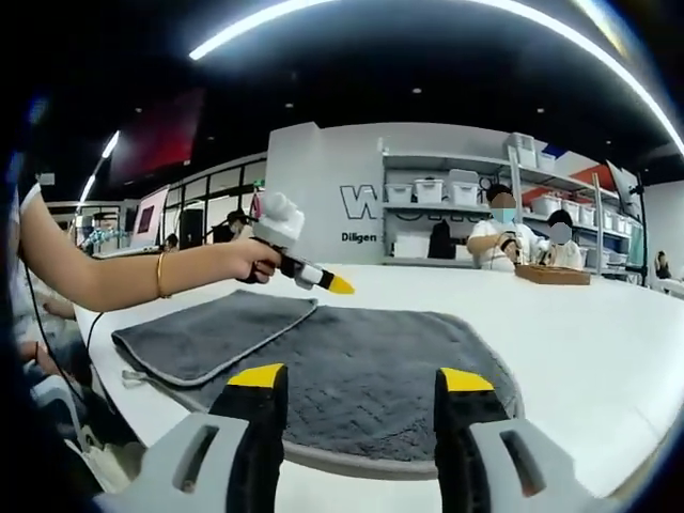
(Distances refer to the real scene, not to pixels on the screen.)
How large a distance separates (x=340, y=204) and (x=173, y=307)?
2727 mm

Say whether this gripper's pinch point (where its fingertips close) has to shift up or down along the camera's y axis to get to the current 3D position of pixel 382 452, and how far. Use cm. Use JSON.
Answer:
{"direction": "down", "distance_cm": 6.0}

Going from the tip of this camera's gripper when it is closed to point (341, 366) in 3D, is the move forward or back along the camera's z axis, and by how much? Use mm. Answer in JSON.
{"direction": "forward", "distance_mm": 98}

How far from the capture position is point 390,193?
2340 millimetres

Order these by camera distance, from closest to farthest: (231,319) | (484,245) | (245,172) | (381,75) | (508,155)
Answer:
(231,319) → (484,245) → (381,75) → (508,155) → (245,172)

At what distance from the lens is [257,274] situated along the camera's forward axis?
0.336 metres

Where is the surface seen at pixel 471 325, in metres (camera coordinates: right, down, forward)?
(0.202, 0.099, 0.341)

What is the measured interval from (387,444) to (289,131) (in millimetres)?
3540

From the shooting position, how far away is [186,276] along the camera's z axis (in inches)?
9.31

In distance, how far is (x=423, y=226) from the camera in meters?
2.731

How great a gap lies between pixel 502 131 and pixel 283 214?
3585 millimetres

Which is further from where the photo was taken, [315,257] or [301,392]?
[315,257]

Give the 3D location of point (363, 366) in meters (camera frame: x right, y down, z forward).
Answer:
(0.011, 0.106, 0.226)

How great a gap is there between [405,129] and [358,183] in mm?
1037

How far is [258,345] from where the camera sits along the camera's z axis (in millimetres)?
246

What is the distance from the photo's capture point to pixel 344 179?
2881 millimetres

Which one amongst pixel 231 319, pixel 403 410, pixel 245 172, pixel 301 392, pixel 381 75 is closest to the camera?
pixel 403 410

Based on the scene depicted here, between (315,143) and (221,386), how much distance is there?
126.14 inches

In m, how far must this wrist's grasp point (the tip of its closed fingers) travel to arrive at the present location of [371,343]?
0.160

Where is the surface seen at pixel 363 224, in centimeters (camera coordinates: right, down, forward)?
(13.2, -55.1, 291.0)

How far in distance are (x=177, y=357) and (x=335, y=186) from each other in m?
2.984

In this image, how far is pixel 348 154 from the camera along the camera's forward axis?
2.833 meters

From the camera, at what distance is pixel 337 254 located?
9.916ft

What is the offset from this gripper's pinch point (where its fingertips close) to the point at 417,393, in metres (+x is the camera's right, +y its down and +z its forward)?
(0.045, 0.056, 0.043)

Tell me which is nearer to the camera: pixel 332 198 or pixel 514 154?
pixel 514 154

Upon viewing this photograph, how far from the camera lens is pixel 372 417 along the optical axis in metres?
0.145

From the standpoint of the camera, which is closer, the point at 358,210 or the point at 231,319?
the point at 231,319
